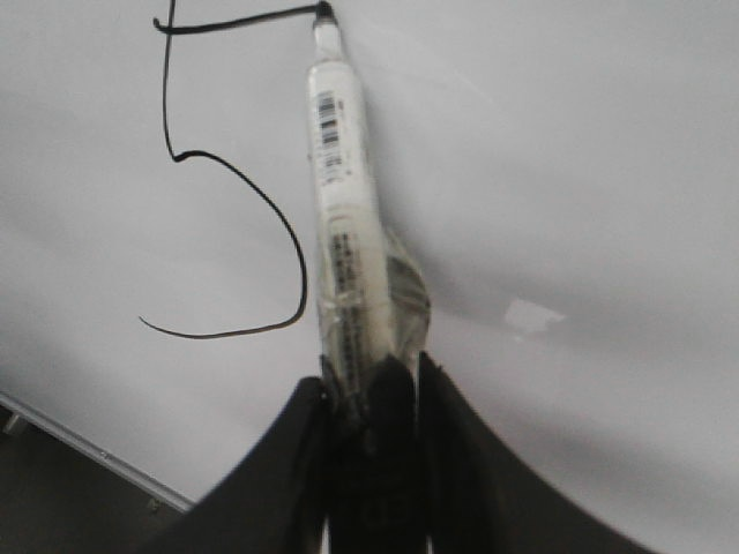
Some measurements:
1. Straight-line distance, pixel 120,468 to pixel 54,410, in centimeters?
6.3 cm
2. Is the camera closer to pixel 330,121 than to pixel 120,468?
yes
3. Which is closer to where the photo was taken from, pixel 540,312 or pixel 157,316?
pixel 540,312
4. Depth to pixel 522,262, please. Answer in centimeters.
17.3 cm
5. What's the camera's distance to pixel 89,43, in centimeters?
21.0 cm
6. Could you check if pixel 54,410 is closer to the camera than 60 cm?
yes
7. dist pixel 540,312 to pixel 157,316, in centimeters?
18.9 cm
